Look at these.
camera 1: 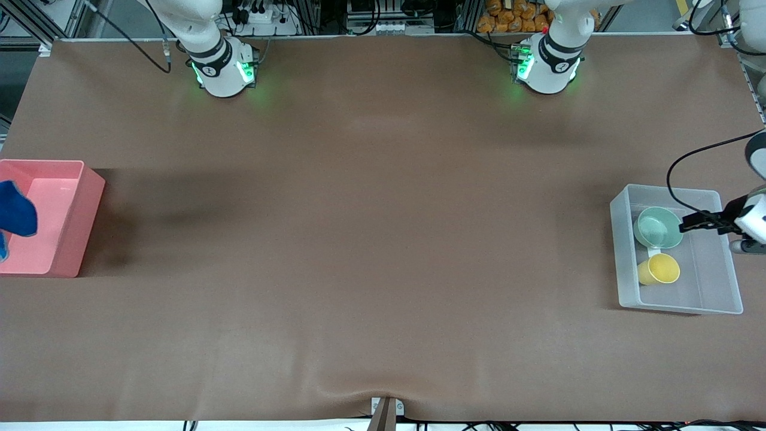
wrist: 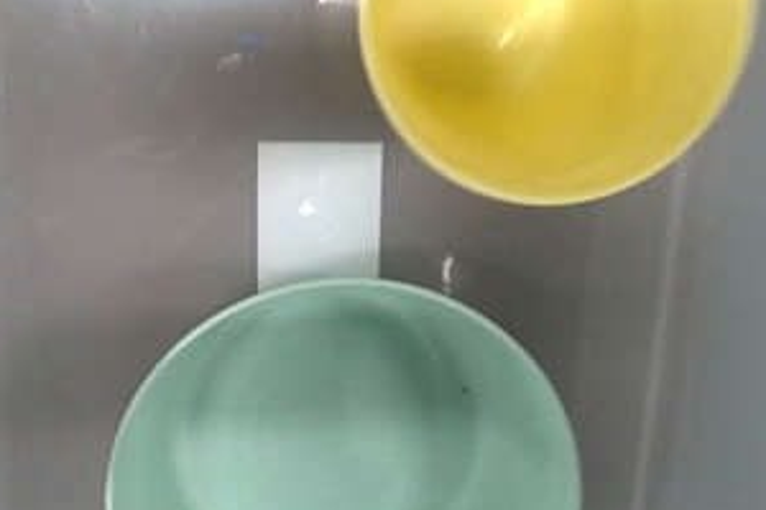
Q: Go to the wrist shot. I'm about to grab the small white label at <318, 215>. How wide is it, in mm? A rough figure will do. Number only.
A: 35
